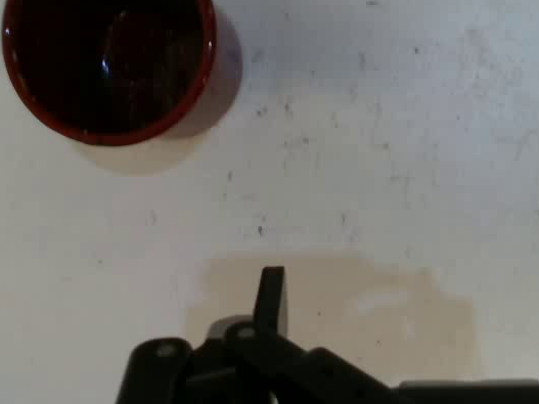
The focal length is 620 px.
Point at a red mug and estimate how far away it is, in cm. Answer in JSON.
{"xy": [109, 18], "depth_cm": 35.4}
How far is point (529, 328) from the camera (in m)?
0.345
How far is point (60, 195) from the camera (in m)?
0.376
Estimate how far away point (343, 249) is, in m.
0.356
